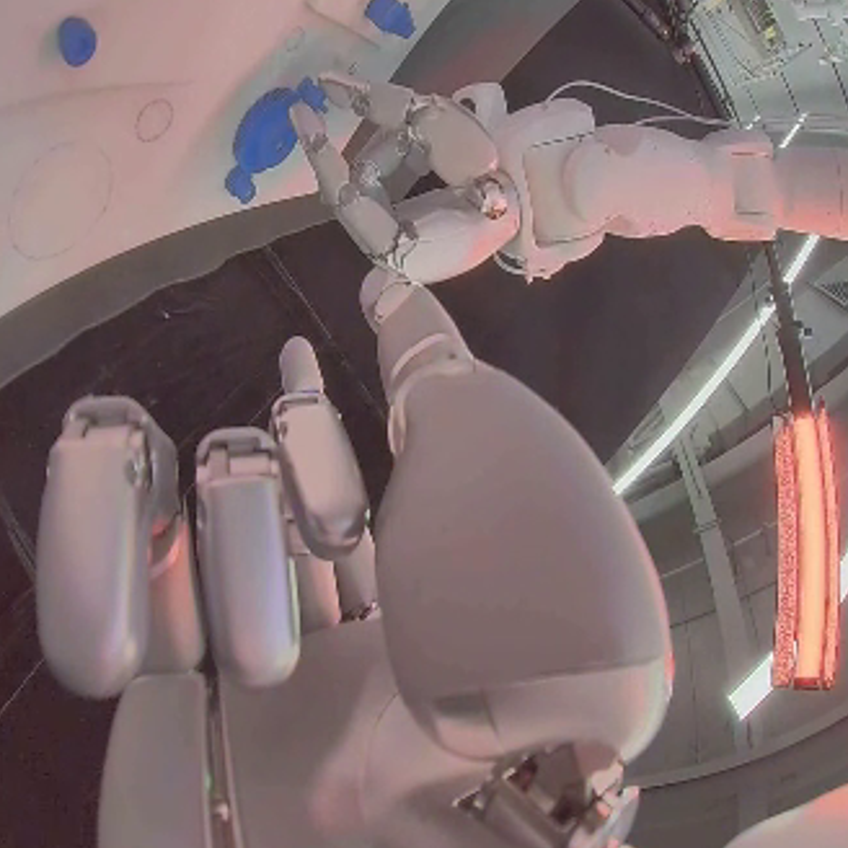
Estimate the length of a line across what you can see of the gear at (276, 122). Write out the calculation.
Physical span ≈ 9.1 cm
Endpoints: (228, 186), (308, 81)
Span in pixels = sqrt((308 - 228)^2 + (186 - 81)^2) = 132 px
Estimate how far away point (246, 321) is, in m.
0.874
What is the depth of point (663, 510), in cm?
233.0
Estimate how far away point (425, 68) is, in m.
0.338
